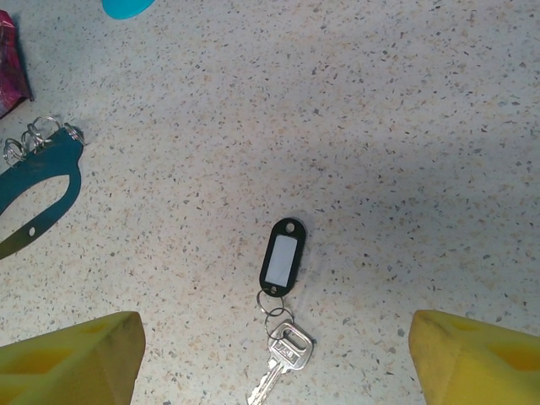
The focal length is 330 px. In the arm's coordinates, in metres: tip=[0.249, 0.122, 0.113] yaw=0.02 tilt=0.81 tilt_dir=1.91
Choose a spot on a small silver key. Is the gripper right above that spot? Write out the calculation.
Small silver key: at (288, 356)
Spot straight below the gripper: (332, 318)
Error right in the picture ≈ -0.027 m
Error up in the picture ≈ -0.021 m
Picture right, in the arm's axes = (cos(yaw), sin(yaw)) = (cos(0.02), sin(0.02)) = (1.000, 0.020)
Picture up, in the arm's axes = (-sin(yaw), cos(yaw)) = (-0.020, 1.000)
Move = error right · picture right + error up · picture up = -0.027 · (1.000, 0.020) + (-0.021) · (-0.020, 1.000) = (-0.027, -0.022) m
Goal = tip + move = (0.249, 0.122) + (-0.027, -0.022) = (0.222, 0.100) m
Length of the move = √((-0.027)² + (-0.022)²) = 0.035 m
Lined up (within 0.02 m)? 0.035 ≥ 0.02, so no
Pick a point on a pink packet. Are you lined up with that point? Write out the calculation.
Pink packet: at (13, 84)
Spot straight below the gripper: (332, 318)
Error right in the picture ≈ -0.292 m
Error up in the picture ≈ 0.213 m
Picture right, in the arm's axes = (cos(yaw), sin(yaw)) = (cos(0.02), sin(0.02)) = (1.000, 0.020)
Picture up, in the arm's axes = (-sin(yaw), cos(yaw)) = (-0.020, 1.000)
Move = error right · picture right + error up · picture up = -0.292 · (1.000, 0.020) + 0.213 · (-0.020, 1.000) = (-0.296, 0.207) m
Goal = tip + move = (0.249, 0.122) + (-0.296, 0.207) = (-0.047, 0.329) m
Length of the move = √((-0.296)² + 0.207²) = 0.361 m
Lined up (within 0.02 m)? 0.361 ≥ 0.02, so no
